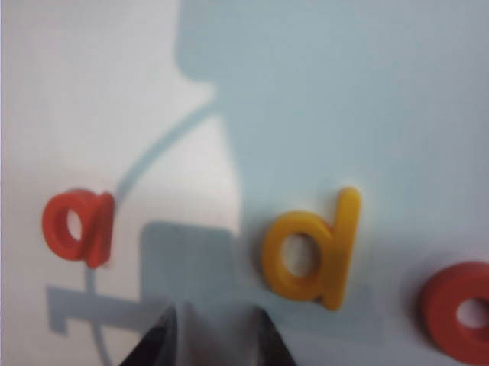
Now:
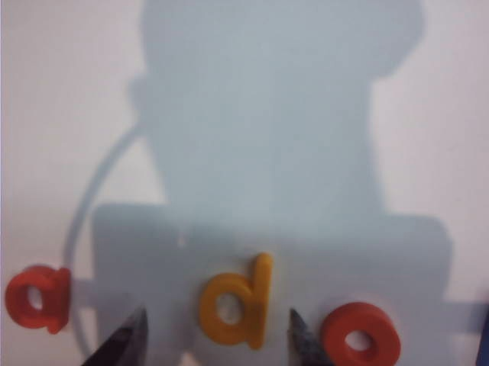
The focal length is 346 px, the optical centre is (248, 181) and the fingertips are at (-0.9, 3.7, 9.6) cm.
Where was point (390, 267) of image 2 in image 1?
out of view
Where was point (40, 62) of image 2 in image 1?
out of view
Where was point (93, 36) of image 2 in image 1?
out of view
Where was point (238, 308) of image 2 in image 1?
[312, 256]
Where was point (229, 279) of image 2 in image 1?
[303, 217]
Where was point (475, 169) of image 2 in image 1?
out of view
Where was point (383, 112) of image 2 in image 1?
out of view
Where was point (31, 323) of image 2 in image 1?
[68, 254]
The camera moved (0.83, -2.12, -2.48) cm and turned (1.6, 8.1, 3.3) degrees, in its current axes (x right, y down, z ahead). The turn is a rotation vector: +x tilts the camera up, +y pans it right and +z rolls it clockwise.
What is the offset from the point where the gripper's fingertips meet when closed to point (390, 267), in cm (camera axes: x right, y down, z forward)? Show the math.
Same point in image 1: out of view, so can't triangulate
Depth ≈ 11.3 cm
Right of the camera = (x − centre x) × depth ÷ focal length = (390 − 248) × 11.3 ÷ 346 = 4.6 cm
Down from the camera = (y − centre y) × depth ÷ focal length = (267 − 181) × 11.3 ÷ 346 = 2.8 cm
Offset = (right, down, depth) − fingertips = (4.6, 2.8, 11.3) − (-0.9, 3.7, 9.6) = (5.5, -0.9, 1.7) cm
Between the fingers? no
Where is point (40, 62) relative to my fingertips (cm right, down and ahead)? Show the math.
Same point in image 1: out of view, so can't triangulate
Depth ≈ 11.1 cm
Right of the camera = (x − centre x) × depth ÷ focal length = (40 − 248) × 11.1 ÷ 346 = -6.7 cm
Down from the camera = (y − centre y) × depth ÷ focal length = (62 − 181) × 11.1 ÷ 346 = -3.8 cm
Offset = (right, down, depth) − fingertips = (-6.7, -3.8, 11.1) − (-0.9, 3.7, 9.6) = (-5.8, -7.5, 1.5) cm
Between the fingers? no
